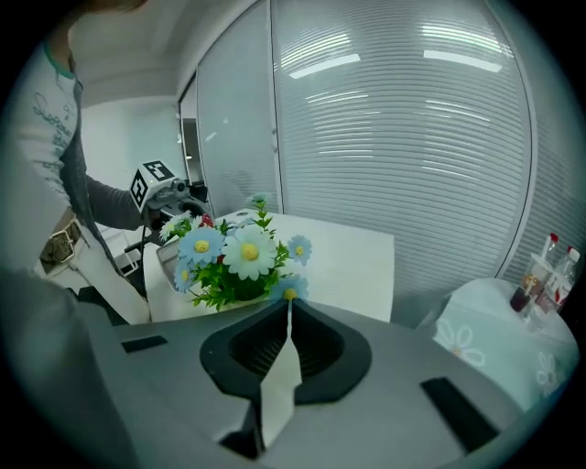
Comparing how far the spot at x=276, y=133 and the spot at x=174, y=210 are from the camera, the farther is the spot at x=276, y=133.
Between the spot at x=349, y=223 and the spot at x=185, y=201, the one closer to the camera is the spot at x=185, y=201.
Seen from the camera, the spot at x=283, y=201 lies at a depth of 77.3 cm.
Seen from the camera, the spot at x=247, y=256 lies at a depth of 8.9 cm.
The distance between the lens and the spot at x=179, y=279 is 11.9 cm.
